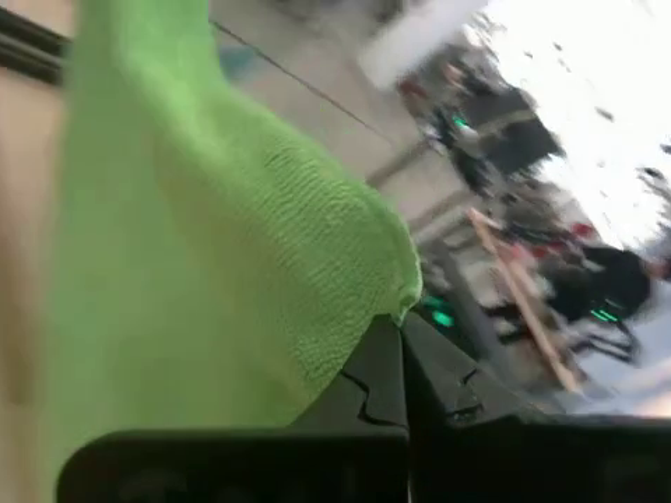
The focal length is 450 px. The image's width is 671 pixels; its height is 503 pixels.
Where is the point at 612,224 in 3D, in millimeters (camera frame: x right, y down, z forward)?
(2254, -222, 3626)

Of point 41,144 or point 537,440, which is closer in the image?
point 537,440

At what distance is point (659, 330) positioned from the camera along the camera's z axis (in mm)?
3438

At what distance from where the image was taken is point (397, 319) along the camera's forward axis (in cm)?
10.5

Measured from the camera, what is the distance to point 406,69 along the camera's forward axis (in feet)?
14.724

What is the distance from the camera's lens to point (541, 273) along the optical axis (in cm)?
337.3

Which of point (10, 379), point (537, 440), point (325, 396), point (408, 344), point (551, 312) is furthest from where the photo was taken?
point (551, 312)

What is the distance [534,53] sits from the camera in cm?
390.6

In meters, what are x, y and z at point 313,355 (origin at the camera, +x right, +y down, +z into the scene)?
(-0.006, 0.027, 0.119)

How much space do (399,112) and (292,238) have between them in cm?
471.8

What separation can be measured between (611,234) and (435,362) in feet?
13.772

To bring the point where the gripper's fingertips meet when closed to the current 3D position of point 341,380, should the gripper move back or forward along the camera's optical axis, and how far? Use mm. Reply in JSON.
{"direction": "back", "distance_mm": 38}

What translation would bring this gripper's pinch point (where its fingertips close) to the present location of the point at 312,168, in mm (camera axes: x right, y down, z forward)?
(-19, -42, 17)

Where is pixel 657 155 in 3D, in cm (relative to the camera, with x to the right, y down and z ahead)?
(252.4, -75.1, 348.6)

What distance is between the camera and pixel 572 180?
12.326 feet

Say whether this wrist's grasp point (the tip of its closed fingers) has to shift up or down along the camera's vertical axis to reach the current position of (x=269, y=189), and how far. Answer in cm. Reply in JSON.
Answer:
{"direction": "up", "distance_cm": 3.7}

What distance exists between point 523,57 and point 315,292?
452.2 cm

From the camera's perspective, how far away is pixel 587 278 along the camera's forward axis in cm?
329.6

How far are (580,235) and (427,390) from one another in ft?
12.745

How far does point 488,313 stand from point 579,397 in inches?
29.36

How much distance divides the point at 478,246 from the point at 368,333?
321.8 centimetres

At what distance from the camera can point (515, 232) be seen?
3.527 m

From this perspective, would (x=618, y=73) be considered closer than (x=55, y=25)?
No

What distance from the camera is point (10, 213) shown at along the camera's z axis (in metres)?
0.423

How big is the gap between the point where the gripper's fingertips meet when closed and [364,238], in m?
0.025

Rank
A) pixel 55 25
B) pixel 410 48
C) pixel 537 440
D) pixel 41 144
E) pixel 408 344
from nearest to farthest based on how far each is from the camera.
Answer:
pixel 537 440 → pixel 408 344 → pixel 41 144 → pixel 55 25 → pixel 410 48

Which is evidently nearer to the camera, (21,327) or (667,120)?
(21,327)
